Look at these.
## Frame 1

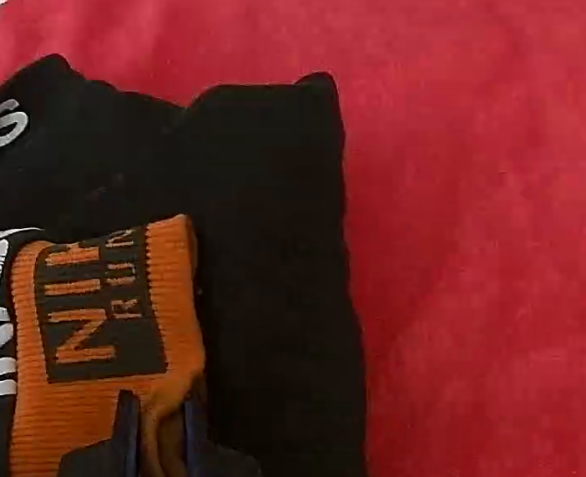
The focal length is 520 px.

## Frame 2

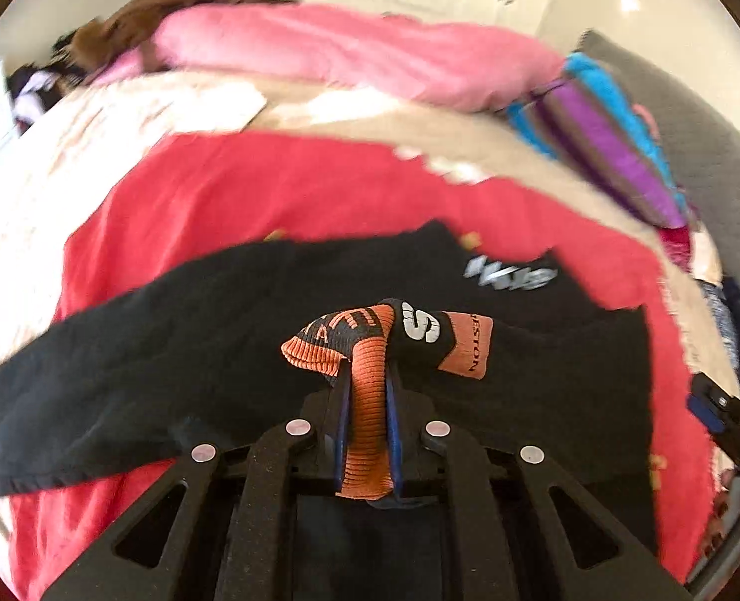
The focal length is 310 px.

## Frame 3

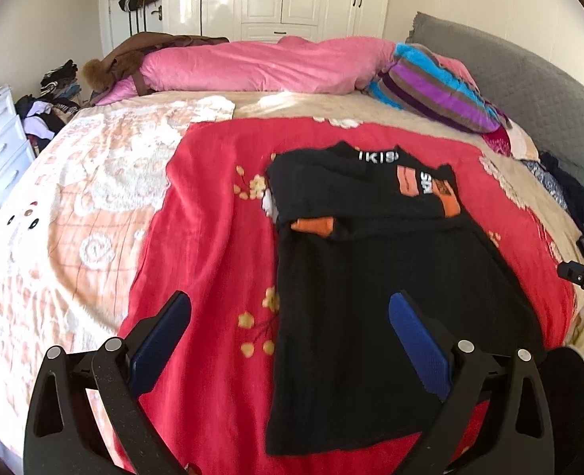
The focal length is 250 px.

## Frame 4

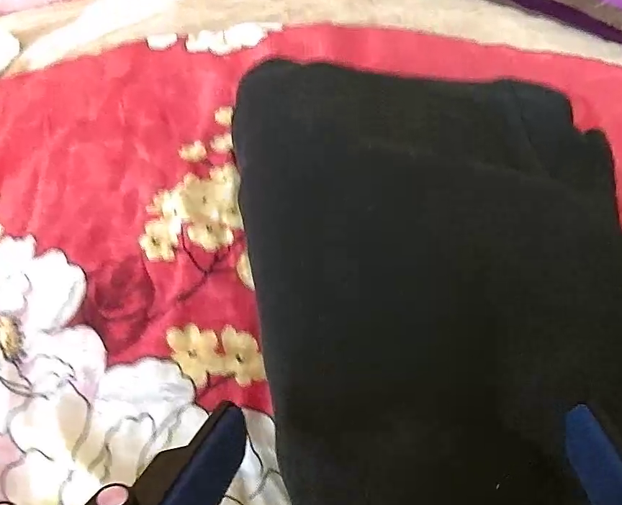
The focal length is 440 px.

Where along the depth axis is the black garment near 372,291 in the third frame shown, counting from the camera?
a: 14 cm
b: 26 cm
b: 26 cm
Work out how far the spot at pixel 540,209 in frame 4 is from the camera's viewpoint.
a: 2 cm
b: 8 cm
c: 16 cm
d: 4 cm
c: 16 cm
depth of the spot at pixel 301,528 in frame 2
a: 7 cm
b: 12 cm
b: 12 cm
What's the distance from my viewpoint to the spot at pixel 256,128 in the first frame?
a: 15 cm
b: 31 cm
a: 15 cm
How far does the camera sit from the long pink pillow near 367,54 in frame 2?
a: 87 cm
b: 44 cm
b: 44 cm
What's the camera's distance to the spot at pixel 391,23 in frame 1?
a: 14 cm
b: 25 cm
b: 25 cm
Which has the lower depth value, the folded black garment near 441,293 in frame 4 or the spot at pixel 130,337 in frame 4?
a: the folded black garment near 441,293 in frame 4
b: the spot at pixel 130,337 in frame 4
a: the folded black garment near 441,293 in frame 4
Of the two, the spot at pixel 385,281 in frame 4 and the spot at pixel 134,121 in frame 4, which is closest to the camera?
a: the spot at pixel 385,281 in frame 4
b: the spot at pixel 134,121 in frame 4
a: the spot at pixel 385,281 in frame 4
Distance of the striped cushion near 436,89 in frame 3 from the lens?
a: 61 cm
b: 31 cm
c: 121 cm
a: 61 cm
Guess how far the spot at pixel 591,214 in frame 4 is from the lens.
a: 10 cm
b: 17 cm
b: 17 cm
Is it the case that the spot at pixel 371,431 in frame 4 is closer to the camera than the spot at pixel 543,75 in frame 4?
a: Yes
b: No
a: Yes
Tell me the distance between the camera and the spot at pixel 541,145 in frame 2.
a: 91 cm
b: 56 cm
b: 56 cm
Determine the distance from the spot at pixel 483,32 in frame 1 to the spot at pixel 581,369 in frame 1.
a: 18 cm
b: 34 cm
a: 18 cm
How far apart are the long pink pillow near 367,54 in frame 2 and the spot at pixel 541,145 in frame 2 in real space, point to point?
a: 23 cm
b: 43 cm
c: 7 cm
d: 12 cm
b: 43 cm
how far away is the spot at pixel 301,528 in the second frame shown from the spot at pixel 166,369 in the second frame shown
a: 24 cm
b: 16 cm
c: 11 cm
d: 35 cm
c: 11 cm
